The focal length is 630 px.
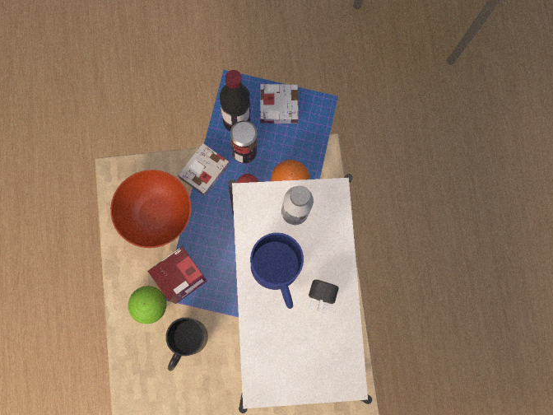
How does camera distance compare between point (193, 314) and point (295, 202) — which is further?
point (193, 314)

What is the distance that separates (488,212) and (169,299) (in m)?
1.279

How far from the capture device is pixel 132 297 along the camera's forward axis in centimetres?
125.1

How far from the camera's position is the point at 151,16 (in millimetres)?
2179

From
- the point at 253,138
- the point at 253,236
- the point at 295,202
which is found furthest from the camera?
the point at 253,138

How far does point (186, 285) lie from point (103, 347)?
88.4 centimetres

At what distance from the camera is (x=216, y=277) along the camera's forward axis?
1323mm

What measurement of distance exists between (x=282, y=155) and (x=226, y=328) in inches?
15.33

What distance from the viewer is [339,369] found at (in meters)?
1.034

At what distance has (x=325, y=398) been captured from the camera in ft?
3.360

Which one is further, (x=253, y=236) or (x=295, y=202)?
(x=253, y=236)

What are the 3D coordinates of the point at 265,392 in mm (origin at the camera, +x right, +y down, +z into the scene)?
(-18, 298, 1023)

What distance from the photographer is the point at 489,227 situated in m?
2.072

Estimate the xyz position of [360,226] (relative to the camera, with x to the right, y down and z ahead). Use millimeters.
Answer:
(272, 60, 2057)

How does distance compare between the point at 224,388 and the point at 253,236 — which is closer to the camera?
the point at 253,236

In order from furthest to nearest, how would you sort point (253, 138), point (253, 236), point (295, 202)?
point (253, 138), point (253, 236), point (295, 202)

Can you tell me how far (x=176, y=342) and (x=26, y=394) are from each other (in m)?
0.876

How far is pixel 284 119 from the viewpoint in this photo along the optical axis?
1.374 meters

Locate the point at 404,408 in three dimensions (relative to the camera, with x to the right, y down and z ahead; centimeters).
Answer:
(39.4, 62.0, 194.5)

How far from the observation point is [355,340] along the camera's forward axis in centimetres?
104.5

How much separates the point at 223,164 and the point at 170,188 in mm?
122

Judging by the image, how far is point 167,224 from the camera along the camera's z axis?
133.9 centimetres

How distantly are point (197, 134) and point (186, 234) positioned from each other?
819 mm
